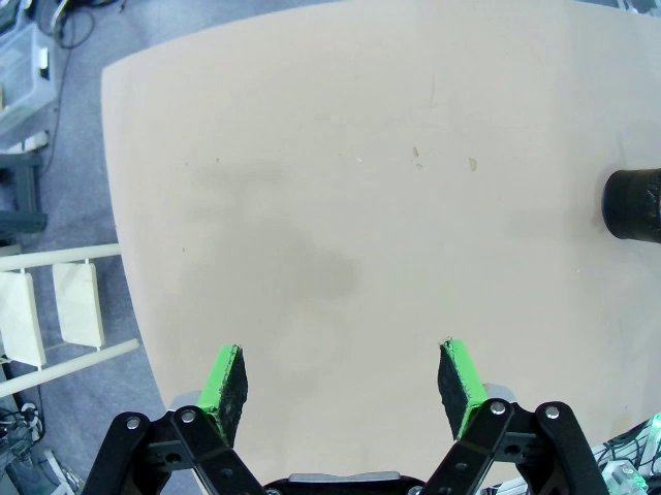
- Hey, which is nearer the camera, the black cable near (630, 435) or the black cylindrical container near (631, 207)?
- The black cylindrical container, by the look of it.
